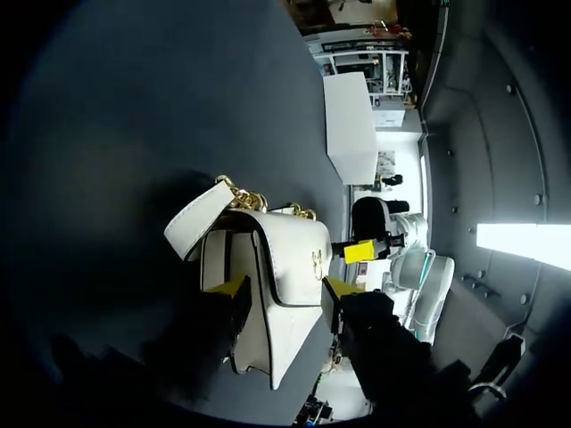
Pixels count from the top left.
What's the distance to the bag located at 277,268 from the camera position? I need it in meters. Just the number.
0.12
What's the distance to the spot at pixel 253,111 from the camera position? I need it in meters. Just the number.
0.19
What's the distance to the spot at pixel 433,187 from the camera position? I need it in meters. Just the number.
3.75
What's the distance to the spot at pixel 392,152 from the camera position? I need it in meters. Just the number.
4.60
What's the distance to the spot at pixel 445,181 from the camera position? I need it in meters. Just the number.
3.28
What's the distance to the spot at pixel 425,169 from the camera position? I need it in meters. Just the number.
4.03
